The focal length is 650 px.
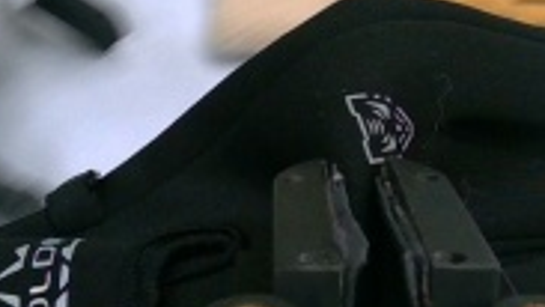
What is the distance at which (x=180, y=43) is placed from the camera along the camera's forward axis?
31.2 centimetres

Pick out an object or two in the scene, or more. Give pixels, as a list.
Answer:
- black glove (501, 90)

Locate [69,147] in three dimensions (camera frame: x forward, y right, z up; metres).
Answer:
(0.279, -0.086, 0.002)

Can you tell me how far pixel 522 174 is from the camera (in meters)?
0.151

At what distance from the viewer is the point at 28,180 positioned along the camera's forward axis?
27.1cm

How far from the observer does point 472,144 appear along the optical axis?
5.96 inches

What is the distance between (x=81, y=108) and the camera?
291 mm

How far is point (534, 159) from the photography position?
0.155 metres

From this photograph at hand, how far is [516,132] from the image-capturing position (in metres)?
0.154

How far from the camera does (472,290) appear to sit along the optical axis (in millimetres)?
75
